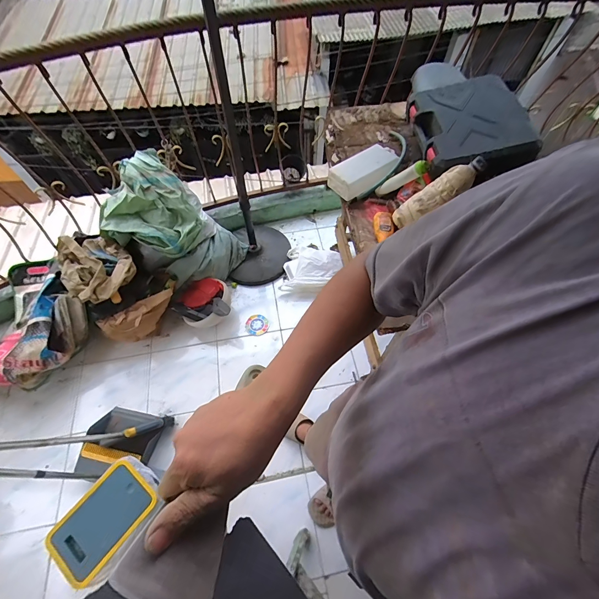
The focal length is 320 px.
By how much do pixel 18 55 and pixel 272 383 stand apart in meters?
1.353

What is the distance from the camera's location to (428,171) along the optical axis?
0.804m

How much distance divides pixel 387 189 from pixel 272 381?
750 millimetres

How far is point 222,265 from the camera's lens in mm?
1526

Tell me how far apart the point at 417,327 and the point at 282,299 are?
1.314 metres

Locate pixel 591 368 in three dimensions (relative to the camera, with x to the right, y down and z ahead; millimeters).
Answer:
(137, 32, 150)

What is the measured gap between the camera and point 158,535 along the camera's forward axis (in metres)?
0.223

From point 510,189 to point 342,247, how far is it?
4.452 ft

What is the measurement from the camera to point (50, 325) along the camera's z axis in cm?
127.1

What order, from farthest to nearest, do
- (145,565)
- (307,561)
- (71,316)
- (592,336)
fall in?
(71,316) → (307,561) → (145,565) → (592,336)

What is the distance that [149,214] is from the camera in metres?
1.265

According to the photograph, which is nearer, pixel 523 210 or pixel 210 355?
pixel 523 210

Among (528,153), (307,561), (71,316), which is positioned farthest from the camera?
(71,316)

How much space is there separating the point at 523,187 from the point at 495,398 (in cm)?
12.8

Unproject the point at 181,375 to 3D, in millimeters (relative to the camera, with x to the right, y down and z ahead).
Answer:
(-491, 316, 1337)

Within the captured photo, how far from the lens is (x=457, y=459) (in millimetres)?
197

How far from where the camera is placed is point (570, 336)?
160 mm

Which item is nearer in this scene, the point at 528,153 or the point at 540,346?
the point at 540,346

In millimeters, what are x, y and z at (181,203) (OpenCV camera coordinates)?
(-483, -395, 1315)

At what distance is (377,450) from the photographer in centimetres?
27.1

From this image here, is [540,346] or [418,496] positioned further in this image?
[418,496]

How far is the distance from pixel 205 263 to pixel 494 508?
1411mm

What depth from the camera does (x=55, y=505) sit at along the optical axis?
1.171 meters
